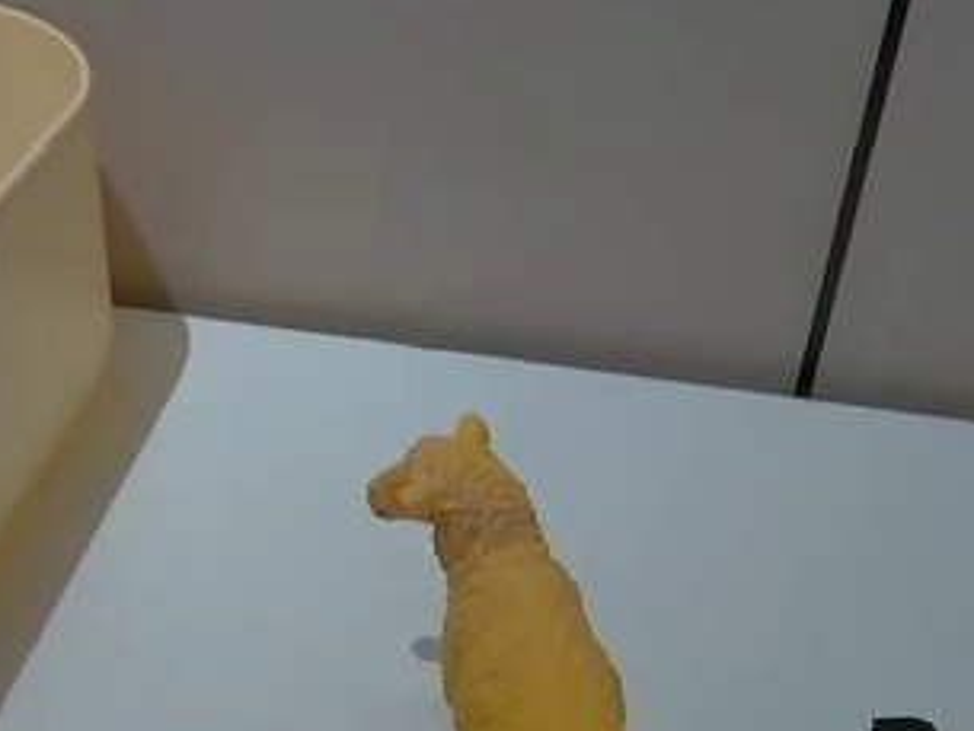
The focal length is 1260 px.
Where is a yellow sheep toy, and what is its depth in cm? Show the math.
Pixel: (528, 713)
Opposite edges: (455, 728), (620, 688)
Apparent span = √((620 - 455)² + (728 - 688)²) = 170 px
Physical span ≈ 2.8 cm
Distance from the camera = focal length · physical span / apparent span = 1260 · 2.8 / 170 = 20.8 cm
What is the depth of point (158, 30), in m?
0.31
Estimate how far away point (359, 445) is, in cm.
31.4
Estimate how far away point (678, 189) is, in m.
0.33
